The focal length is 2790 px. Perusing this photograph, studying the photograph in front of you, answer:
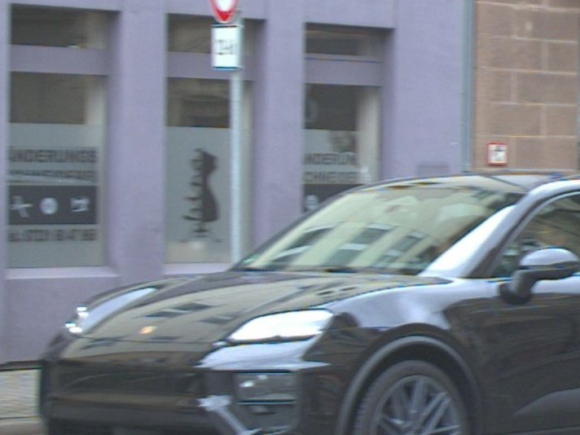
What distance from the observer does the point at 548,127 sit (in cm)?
2562

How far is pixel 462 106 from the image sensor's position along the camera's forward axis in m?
24.6

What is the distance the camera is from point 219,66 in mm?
22799

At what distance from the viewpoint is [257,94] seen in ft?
77.1

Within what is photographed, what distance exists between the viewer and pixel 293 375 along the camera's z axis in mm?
12152

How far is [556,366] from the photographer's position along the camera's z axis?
43.0 feet

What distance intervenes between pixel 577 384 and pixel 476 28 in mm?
11896

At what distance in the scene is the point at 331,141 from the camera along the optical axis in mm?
23658

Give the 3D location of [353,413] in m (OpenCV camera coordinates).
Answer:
(0.27, 0.84, 12.09)

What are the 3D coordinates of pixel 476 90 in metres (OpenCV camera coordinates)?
(1.65, -1.11, 24.68)

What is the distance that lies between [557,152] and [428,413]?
13436mm

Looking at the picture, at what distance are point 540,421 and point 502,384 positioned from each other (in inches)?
9.7

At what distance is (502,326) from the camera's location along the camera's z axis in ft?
41.8

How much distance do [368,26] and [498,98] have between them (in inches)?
76.7

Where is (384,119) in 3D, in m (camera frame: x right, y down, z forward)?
(0.84, -0.86, 24.75)

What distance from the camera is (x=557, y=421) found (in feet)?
43.2
